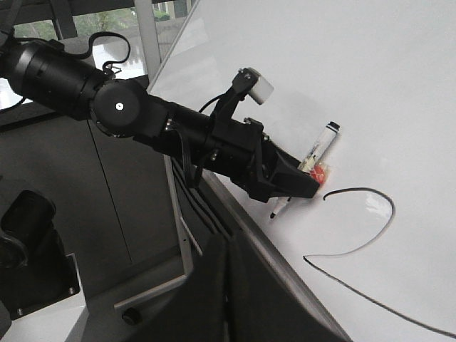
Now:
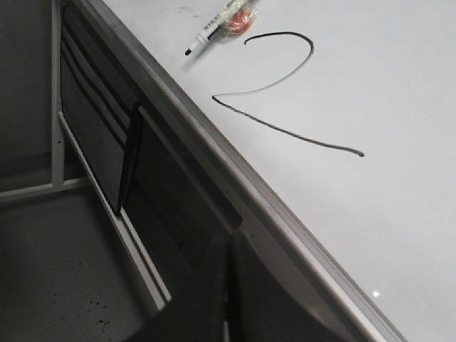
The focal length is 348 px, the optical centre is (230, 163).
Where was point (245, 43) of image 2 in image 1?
[324, 198]
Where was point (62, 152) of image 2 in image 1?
[189, 248]
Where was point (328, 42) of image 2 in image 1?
[410, 202]
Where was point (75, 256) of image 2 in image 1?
out of view
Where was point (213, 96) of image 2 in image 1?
[304, 256]
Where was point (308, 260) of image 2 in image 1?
out of view
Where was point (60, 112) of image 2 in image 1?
[182, 218]
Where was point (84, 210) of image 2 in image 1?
hidden
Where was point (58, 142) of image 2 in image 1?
[184, 240]
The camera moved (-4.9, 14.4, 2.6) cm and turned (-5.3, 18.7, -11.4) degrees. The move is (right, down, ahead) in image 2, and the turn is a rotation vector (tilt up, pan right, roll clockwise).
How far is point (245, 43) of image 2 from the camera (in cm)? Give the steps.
Same point in image 1: (324, 198)
Lens distortion: small
Corrected for the turn = (324, 198) rotated by (5.3, -18.7, 11.4) degrees = (203, 171)
Shift in y = 171 - 43 = 128 px
Pixels from centre = 171 - 163 = 8 px
Depth = (focal length * move down - pixels from centre * move ahead) / shift = (348 * 14.4 - 8 * 2.6) / 128 = (5011.2 - 20.8) / 128 = 4990.4 / 128 = 39.0 cm
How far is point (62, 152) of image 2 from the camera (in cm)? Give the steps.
Same point in image 1: (189, 248)
Lens distortion: small
Corrected for the turn = (189, 248) rotated by (5.3, -18.7, 11.4) degrees = (52, 199)
Shift in y = 199 - 152 = 47 px
Pixels from centre = 199 - 163 = 36 px
Depth = (focal length * move down - pixels from centre * move ahead) / shift = (348 * 14.4 - 36 * 2.6) / 47 = (5011.2 - 93.6) / 47 = 4917.6 / 47 = 104.6 cm
